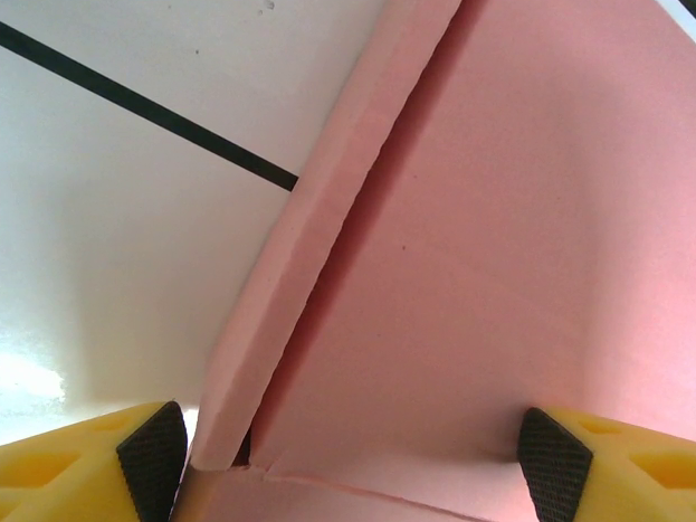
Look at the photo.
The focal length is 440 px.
the surface at (494,396) distance from lens (inches) = 3
measured distance the surface at (82,492) to the surface at (302,126) (inches) = 3
the surface at (302,126) distance from viewpoint (inches) = 4
measured depth of the surface at (205,352) (inches) = 4
